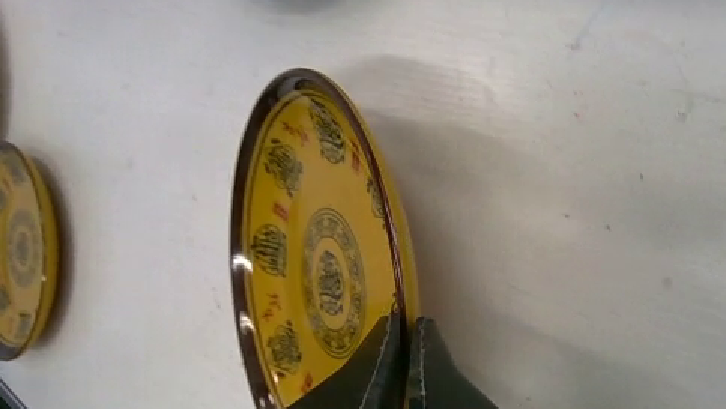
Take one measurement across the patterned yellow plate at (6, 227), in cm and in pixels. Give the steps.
Real size ≈ 14.9 cm
Edge pixels: (9, 145), (9, 358)
Apparent size = 358 − 145 = 213 px
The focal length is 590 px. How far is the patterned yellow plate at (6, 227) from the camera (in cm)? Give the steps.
Depth = focal length × real size ÷ apparent size = 590 × 14.9 ÷ 213 = 41.3 cm
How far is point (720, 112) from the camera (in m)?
0.160
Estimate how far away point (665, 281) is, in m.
0.169
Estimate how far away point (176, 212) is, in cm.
30.9
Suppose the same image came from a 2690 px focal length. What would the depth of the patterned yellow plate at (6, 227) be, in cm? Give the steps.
Depth = focal length × real size ÷ apparent size = 2690 × 14.9 ÷ 213 = 188.2 cm
